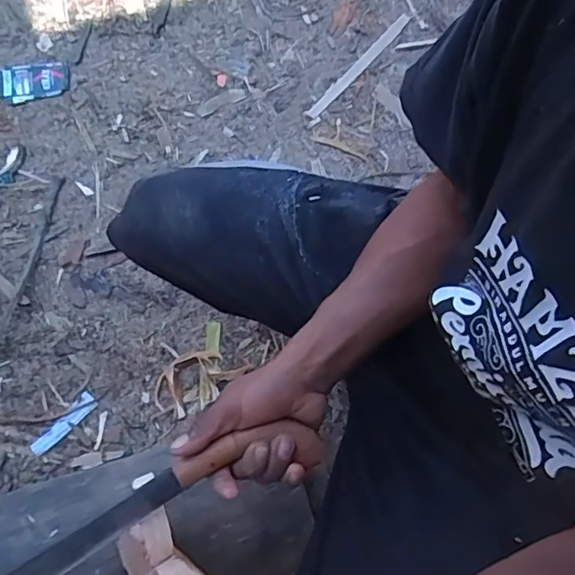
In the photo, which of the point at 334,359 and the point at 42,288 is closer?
the point at 334,359

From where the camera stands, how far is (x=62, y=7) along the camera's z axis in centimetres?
90.4

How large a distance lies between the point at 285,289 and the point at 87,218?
17.66 inches

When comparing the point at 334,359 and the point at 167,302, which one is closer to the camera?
the point at 334,359

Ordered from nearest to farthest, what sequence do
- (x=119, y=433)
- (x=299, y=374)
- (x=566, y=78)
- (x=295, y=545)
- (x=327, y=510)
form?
(x=566, y=78), (x=299, y=374), (x=327, y=510), (x=295, y=545), (x=119, y=433)

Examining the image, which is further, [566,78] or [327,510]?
[327,510]

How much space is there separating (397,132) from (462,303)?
1.830ft

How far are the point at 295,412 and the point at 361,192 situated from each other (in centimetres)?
24.7

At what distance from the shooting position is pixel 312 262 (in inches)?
20.40

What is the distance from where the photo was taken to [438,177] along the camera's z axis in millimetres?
454

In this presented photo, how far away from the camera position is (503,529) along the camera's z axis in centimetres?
47.9

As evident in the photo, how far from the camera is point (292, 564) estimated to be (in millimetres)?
684

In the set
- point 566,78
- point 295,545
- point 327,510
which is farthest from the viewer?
point 295,545

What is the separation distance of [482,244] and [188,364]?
0.517m

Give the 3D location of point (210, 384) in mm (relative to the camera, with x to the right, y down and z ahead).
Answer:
(-111, 139, 750)

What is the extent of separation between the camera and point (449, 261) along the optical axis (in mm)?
429

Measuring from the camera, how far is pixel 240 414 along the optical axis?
0.412 metres

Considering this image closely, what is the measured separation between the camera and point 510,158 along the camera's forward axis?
11.99 inches

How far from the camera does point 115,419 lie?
747mm

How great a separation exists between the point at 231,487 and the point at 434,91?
0.342 metres

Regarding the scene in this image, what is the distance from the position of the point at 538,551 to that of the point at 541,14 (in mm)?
308

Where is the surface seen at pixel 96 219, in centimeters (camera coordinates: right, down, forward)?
(-30.3, -10.8, 82.4)

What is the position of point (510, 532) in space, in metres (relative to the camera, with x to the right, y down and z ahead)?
(0.206, 0.226, 0.479)
